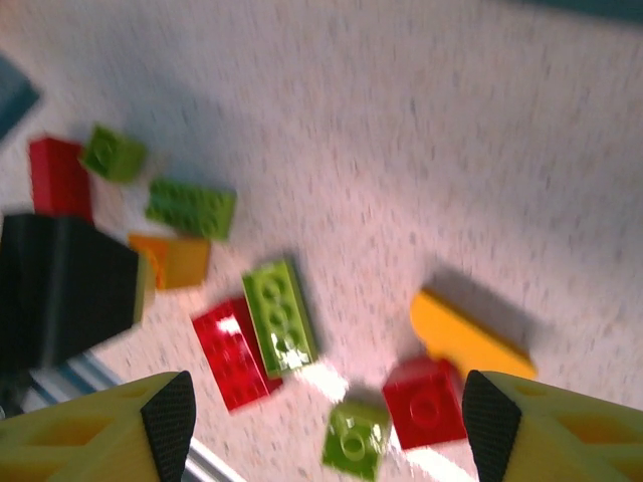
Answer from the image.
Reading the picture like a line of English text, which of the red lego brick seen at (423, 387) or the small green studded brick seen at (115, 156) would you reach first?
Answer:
The small green studded brick.
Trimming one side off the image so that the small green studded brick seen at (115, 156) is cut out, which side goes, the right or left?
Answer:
Left.
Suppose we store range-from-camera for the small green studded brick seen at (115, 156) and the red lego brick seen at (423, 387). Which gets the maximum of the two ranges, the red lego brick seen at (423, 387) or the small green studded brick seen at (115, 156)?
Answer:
The small green studded brick.
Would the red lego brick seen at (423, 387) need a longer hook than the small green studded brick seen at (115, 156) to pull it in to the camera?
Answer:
No.
